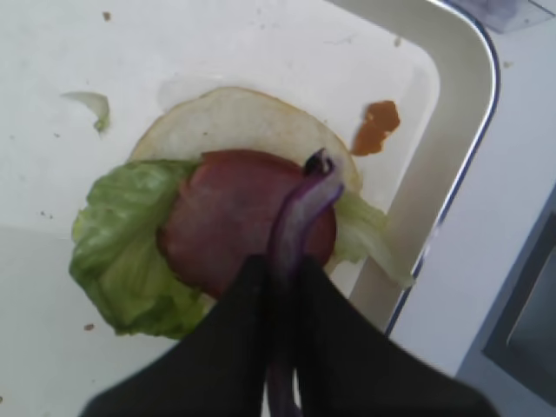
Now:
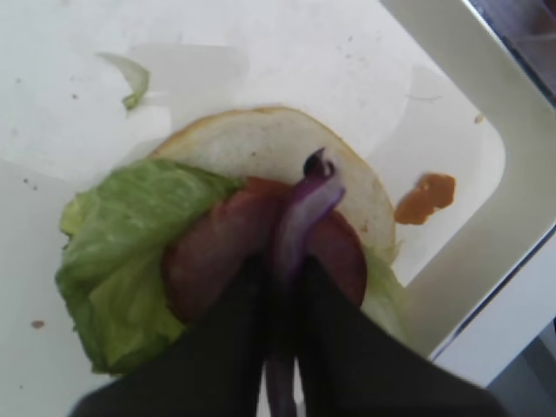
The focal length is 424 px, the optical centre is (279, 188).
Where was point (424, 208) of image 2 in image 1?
[376, 136]
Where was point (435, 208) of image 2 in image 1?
[386, 133]
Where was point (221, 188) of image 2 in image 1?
[181, 169]
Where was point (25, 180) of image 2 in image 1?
[42, 213]
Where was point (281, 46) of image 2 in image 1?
[202, 39]
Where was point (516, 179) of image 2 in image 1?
[451, 83]
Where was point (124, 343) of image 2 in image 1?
[137, 307]
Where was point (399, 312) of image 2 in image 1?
[378, 230]
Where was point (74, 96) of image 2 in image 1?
[56, 135]
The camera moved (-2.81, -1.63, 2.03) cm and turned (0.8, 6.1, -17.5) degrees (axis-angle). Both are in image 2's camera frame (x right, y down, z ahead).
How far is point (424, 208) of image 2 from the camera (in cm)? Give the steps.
In image 1: (376, 136)
Lens distortion: small
With the camera's turn undone = (376, 136) rotated by (-0.8, -6.1, 17.5) degrees = (340, 167)
Shift in x = 340 - 424 = -84 px
Pixels from centre = 340 - 279 = 61 px
Depth = (focal length * move right - pixels from centre * move ahead) / shift = (424 * (-2.81) - 61 * 2.03) / (-84) = (-1191.44 - 123.83) / (-84) = -1315.27 / (-84) = 15.7 cm
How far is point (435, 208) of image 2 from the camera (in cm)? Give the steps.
In image 1: (386, 133)
Lens distortion: small
With the camera's turn undone = (386, 133) rotated by (-0.8, -6.1, 17.5) degrees = (350, 167)
Shift in x = 350 - 435 = -85 px
Pixels from centre = 350 - 279 = 71 px
Depth = (focal length * move right - pixels from centre * move ahead) / shift = (424 * (-2.81) - 71 * 2.03) / (-85) = (-1191.44 - 144.13) / (-85) = -1335.57 / (-85) = 15.7 cm
